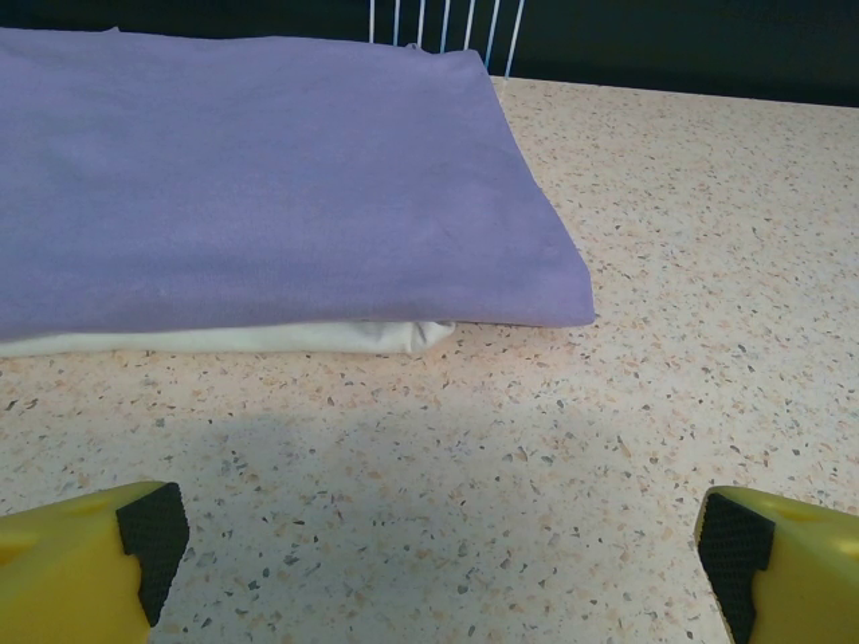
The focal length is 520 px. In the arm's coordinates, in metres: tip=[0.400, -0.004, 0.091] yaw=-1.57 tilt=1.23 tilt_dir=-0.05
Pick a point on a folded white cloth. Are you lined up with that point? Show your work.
Folded white cloth: pixel (269, 336)
Going straight down, the gripper lands at: (403, 626)
Gap right in the image ≈ -0.056 m
Gap up in the image ≈ 0.090 m
Image right, in the arm's axes = (cos(yaw), sin(yaw)) = (cos(-1.57), sin(-1.57)) = (0.001, -1.000)
Image up, in the arm's axes = (-sin(yaw), cos(yaw)) = (1.000, 0.001)
Move = gap right * image right + gap up * image up = -0.056 * (0.001, -1.000) + 0.090 * (1.000, 0.001) = (0.090, 0.056) m
New position = tip + move = (0.400, -0.004) + (0.090, 0.056) = (0.490, 0.052) m
Distance to move = sqrt(0.090^2 + 0.056^2) = 0.106 m
Lined up (within 0.02 m)? 0.106 >= 0.02, so no
